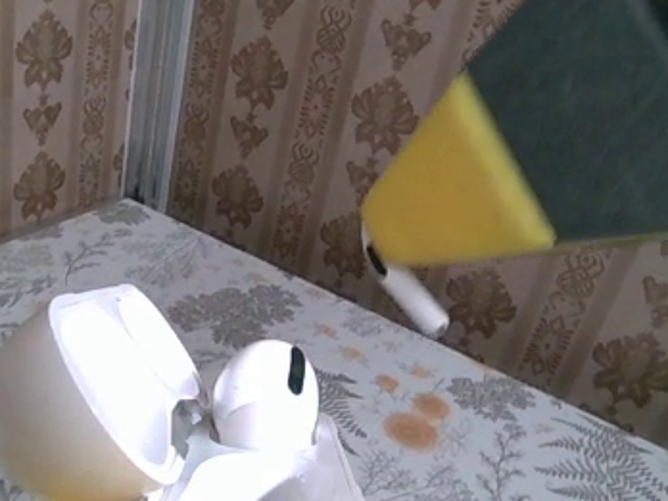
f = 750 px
Estimate how far from the lens the seated earbud at (x=265, y=392) is. [centimetres] Format: JSON Answer: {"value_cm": 9.7}
